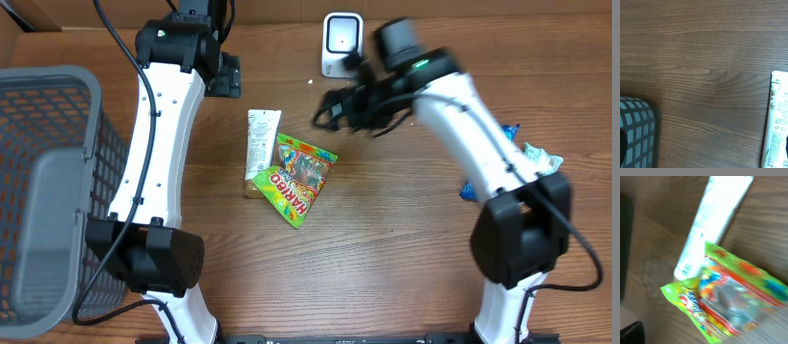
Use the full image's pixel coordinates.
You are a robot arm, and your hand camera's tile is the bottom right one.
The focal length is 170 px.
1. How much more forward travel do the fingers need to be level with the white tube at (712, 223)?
0.19 m forward.
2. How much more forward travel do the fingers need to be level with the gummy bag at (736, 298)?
0.12 m forward.
